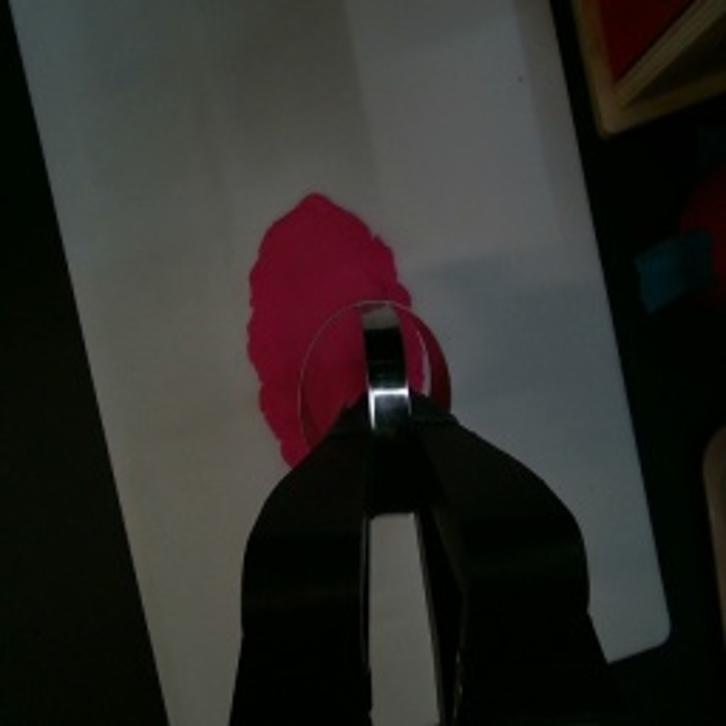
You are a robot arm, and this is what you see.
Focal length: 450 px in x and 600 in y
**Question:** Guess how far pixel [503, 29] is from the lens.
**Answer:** 23.6 centimetres

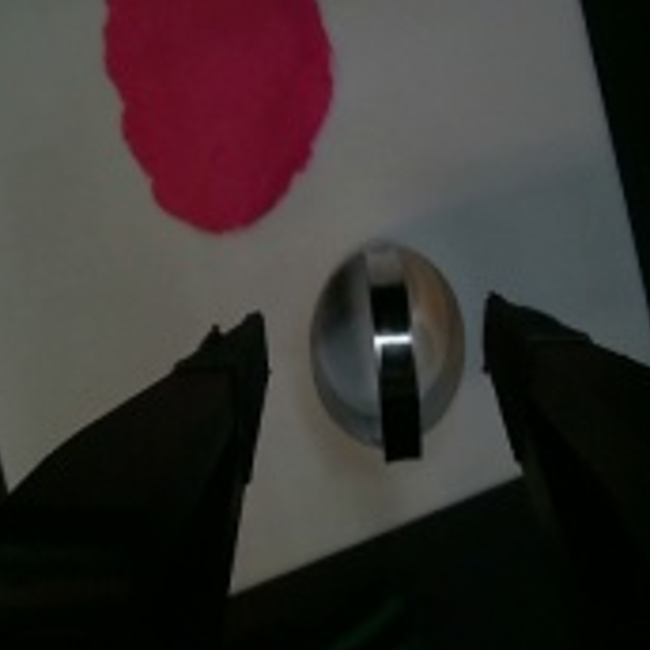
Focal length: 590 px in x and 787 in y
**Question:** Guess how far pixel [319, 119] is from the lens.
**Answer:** 23.9 centimetres

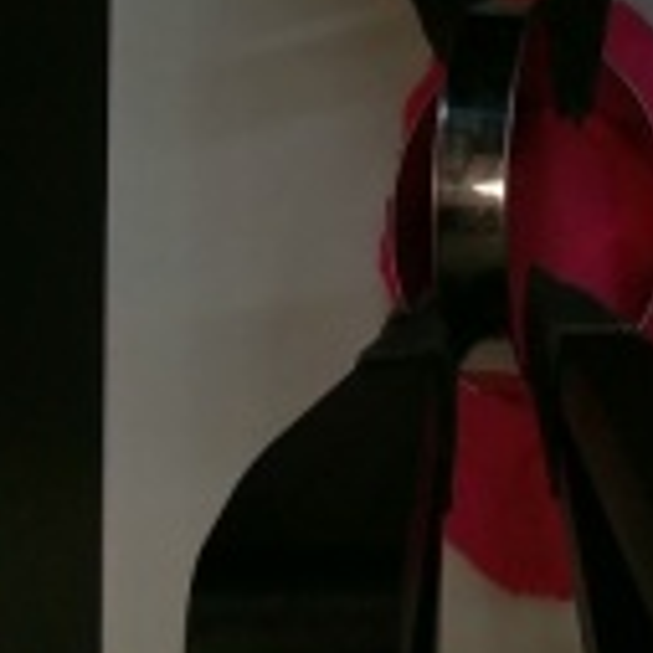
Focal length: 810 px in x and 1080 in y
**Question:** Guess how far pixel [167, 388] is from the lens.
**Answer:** 23.5 centimetres

